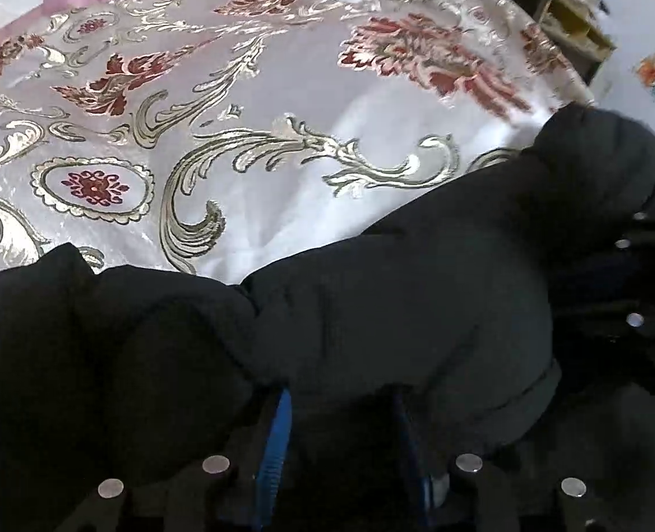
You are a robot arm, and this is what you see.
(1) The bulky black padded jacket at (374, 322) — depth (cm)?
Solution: 11 cm.
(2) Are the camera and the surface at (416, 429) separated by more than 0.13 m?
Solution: No.
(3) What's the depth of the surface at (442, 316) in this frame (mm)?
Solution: 111 mm.
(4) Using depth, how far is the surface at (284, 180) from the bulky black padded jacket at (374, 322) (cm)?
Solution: 10 cm.
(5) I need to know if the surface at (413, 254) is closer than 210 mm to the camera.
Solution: Yes.
